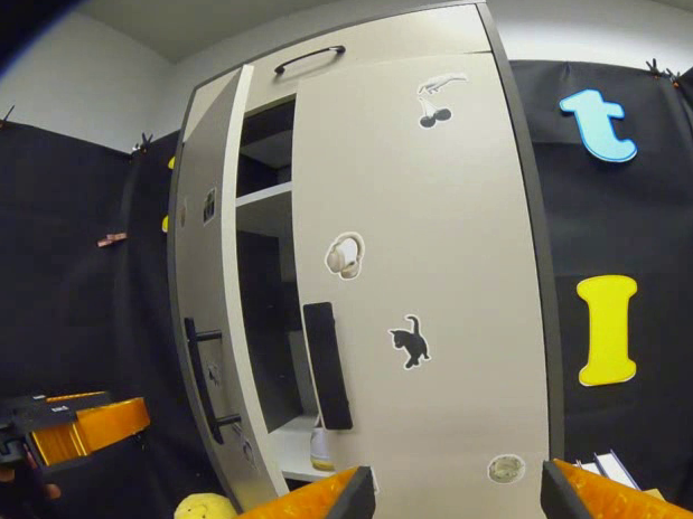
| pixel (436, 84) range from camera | 38.2 cm |
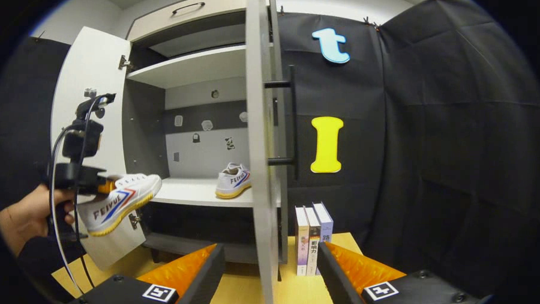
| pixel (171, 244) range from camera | 49.4 cm |
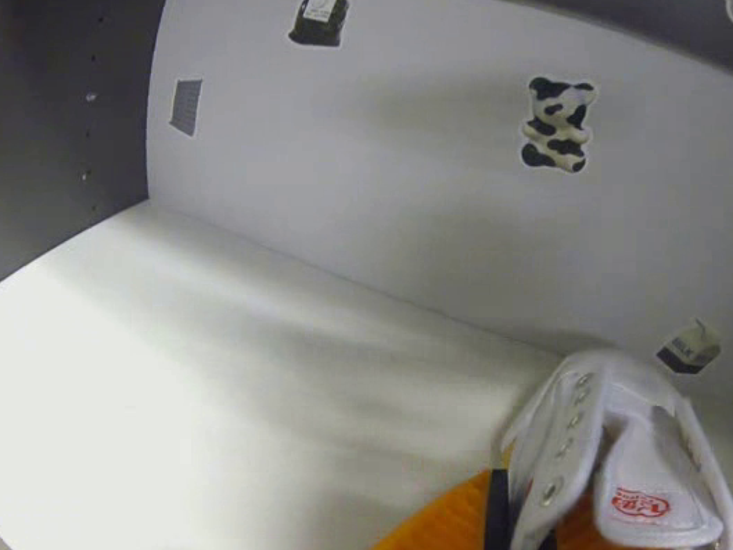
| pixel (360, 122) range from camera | 23.2 cm |
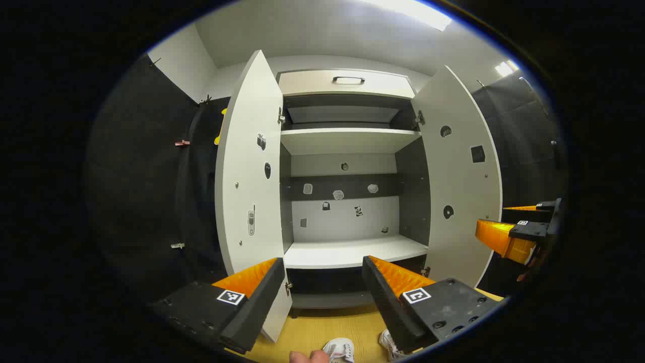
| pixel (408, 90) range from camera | 46.8 cm |
